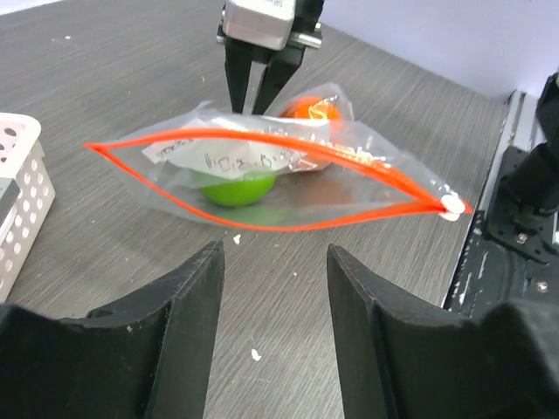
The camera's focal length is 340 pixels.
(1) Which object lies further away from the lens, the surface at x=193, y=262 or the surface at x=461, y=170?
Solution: I'd go with the surface at x=461, y=170.
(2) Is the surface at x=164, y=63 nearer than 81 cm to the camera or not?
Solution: yes
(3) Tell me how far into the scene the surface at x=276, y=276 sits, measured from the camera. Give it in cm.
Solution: The surface at x=276, y=276 sits about 30.5 cm away.
